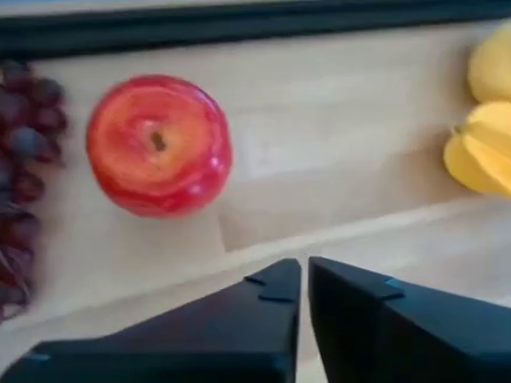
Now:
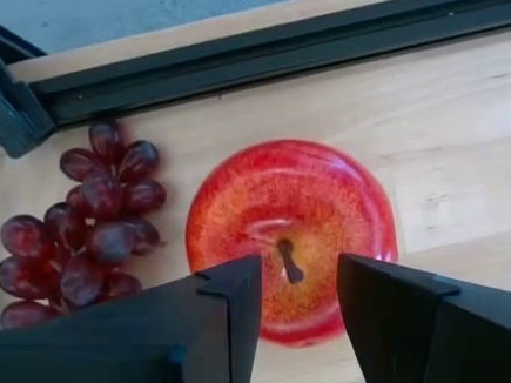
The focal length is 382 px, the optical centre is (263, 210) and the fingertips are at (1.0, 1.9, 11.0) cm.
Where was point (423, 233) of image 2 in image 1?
[261, 164]
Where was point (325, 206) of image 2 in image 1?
[183, 116]
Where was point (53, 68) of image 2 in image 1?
out of view
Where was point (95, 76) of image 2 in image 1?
[10, 23]
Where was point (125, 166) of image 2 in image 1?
[33, 96]
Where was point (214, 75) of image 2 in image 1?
[111, 37]
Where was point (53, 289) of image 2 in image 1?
out of view
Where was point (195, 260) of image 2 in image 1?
[94, 148]
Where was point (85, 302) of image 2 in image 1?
out of view
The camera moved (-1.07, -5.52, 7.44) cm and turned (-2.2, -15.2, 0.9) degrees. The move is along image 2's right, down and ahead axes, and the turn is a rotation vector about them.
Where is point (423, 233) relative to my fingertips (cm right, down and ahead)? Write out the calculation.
Match in image 1: (261, 164)
Lens distortion: small
Corrected for the turn = (261, 164) rotated by (2.2, 15.2, -0.9) degrees = (364, 146)
Parallax in y = 146 - 233 = -87 px
Pixels from centre = 146 - 210 = -64 px
Depth = (focal length · move down - pixels from centre · move ahead) / parallax = (382 · (-5.52) - (-64) · 7.44) / (-87) = (-2108.64 - (-476.16)) / (-87) = -1632.48 / (-87) = 18.8 cm
Right of the camera = (x - centre x) · depth / focal length = (423 - 263) · 18.8 / 382 = 7.9 cm
Down from the camera = (y - centre y) · depth / focal length = (233 - 210) · 18.8 / 382 = 1.1 cm
From the fingertips = (right, down, depth) - fingertips = (7.9, 1.1, 18.8) - (1.0, 1.9, 11.0) = (6.9, -0.8, 7.8) cm
Between the fingers? no
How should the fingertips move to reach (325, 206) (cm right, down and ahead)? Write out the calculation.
Match in image 1: (183, 116)
Lens distortion: small
Corrected for the turn = (183, 116) rotated by (2.2, 15.2, -0.9) degrees = (284, 103)
Parallax in y = 103 - 206 = -103 px
Pixels from centre = 103 - 210 = -107 px
Depth = (focal length · move down - pixels from centre · move ahead) / parallax = (382 · (-5.52) - (-107) · 7.44) / (-103) = (-2108.64 - (-796.08)) / (-103) = -1312.56 / (-103) = 12.7 cm
Right of the camera = (x - centre x) · depth / focal length = (325 - 263) · 12.7 / 382 = 2.1 cm
Down from the camera = (y - centre y) · depth / focal length = (206 - 210) · 12.7 / 382 = -0.1 cm
From the fingertips = (right, down, depth) - fingertips = (2.1, -0.1, 12.7) - (1.0, 1.9, 11.0) = (1.1, -2.0, 1.7) cm
Between the fingers? no
